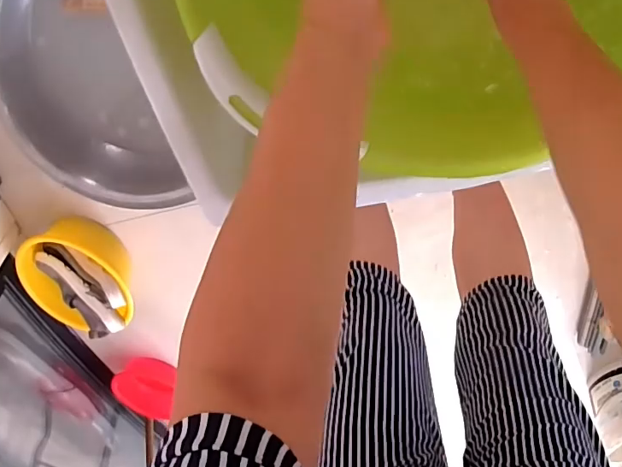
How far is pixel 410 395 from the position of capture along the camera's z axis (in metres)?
0.61

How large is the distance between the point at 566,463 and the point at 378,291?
32.6 centimetres

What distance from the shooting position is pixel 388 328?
662 mm

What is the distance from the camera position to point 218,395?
25.6 cm

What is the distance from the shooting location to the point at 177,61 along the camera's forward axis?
415 millimetres

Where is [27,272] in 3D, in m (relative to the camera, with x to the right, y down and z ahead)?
(-0.712, 0.102, 1.165)

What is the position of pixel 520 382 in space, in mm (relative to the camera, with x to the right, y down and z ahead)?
(245, 183, 574)

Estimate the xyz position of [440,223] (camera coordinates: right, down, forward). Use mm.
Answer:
(273, -21, 1085)

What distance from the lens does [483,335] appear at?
63.5 cm

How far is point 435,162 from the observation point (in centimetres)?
44.3

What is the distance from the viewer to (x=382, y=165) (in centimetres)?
44.4

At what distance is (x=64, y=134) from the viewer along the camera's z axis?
95.1 centimetres

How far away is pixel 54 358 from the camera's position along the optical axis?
1.55m

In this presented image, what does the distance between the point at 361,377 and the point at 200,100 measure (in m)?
0.37
